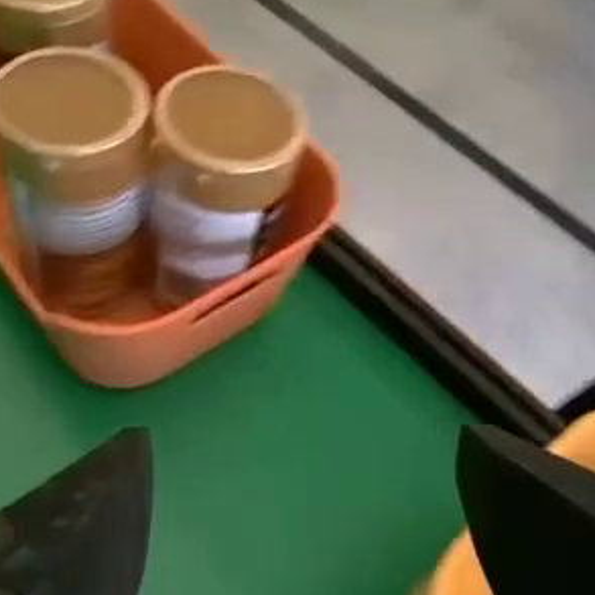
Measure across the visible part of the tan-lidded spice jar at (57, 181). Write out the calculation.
True size ≈ 5.2 cm
Opposite edges: (9, 181), (145, 181)
Size in the image = 145 − 9 = 136 px
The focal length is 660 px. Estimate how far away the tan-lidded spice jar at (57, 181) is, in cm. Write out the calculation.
Distance from the camera = focal length × true size ÷ size in the image = 660 × 5.2 ÷ 136 = 25.2 cm
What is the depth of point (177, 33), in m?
0.332
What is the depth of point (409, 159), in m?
1.555
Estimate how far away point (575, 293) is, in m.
1.423
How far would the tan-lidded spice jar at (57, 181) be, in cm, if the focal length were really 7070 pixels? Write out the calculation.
Distance from the camera = focal length × true size ÷ size in the image = 7070 × 5.2 ÷ 136 = 270.3 cm
